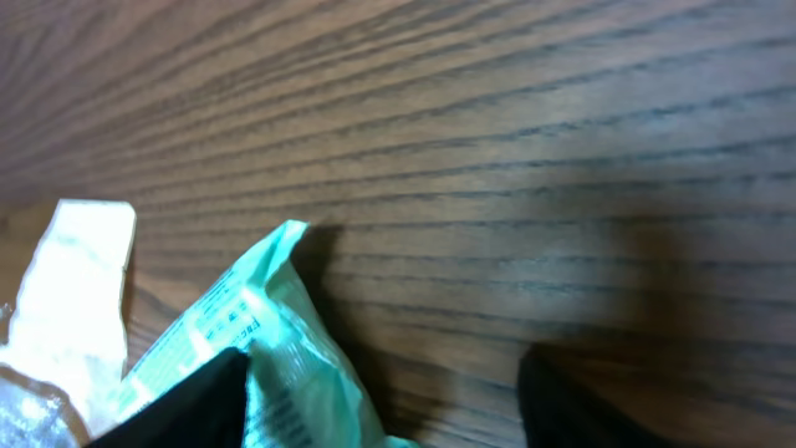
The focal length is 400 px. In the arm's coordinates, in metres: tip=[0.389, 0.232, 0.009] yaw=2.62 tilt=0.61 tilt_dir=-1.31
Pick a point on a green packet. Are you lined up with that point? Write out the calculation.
Green packet: at (255, 316)
Spot straight below the gripper: (421, 349)
Offset right in the picture ~ -0.034 m
Offset up in the picture ~ 0.011 m
Picture right, in the arm's axes = (cos(yaw), sin(yaw)) = (cos(2.62), sin(2.62)) = (-0.867, 0.498)
Picture up, in the arm's axes = (-sin(yaw), cos(yaw)) = (-0.498, -0.867)
Move = offset right * picture right + offset up * picture up = -0.034 * (-0.867, 0.498) + 0.011 * (-0.498, -0.867) = (0.024, -0.026) m
New position = tip + move = (0.389, 0.232) + (0.024, -0.026) = (0.413, 0.206) m
Distance to move = sqrt(0.024**2 + (-0.026)**2) = 0.035 m
Lined up (within 0.02 m)? 0.035 >= 0.02, so no
